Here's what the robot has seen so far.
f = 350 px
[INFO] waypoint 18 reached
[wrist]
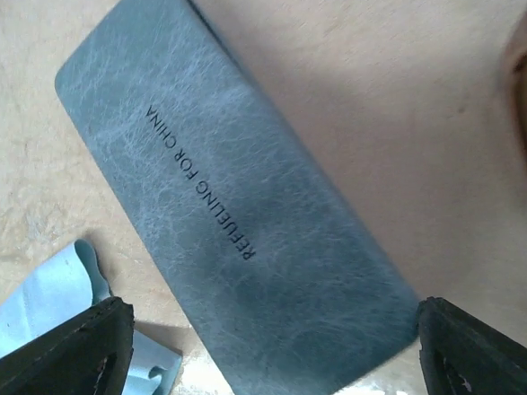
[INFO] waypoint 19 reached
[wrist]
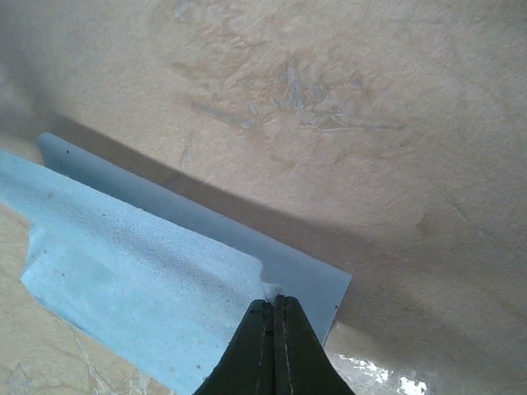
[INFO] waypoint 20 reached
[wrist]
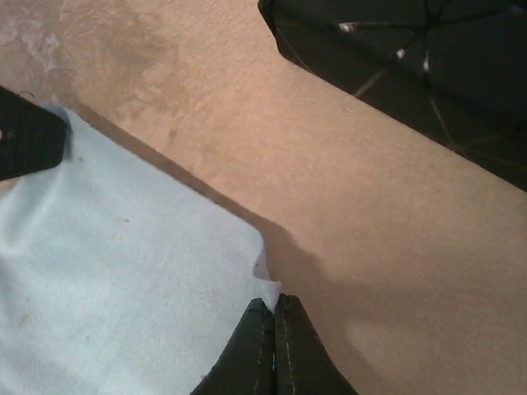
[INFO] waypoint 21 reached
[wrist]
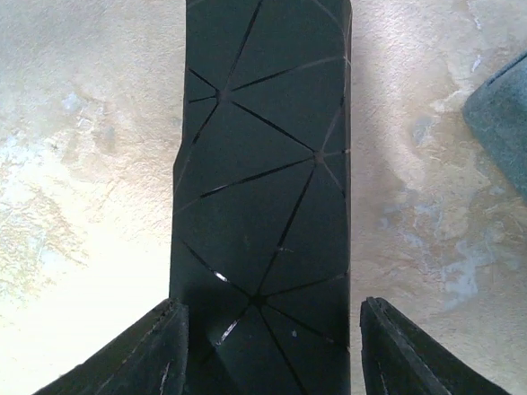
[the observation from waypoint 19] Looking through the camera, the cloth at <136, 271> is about 130 mm away.
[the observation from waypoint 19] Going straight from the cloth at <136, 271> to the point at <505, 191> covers 123 mm.
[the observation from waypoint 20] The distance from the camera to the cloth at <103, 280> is 111 mm.
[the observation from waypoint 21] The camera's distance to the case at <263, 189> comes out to 95 mm.
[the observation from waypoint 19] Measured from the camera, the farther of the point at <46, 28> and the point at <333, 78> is the point at <46, 28>.
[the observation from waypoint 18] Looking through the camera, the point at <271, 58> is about 150 mm away.
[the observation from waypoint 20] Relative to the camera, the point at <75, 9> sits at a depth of 123 mm.
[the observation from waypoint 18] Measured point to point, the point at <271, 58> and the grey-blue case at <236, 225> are 79 mm apart.
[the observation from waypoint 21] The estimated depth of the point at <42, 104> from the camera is 141 mm.
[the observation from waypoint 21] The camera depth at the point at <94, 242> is 136 mm.
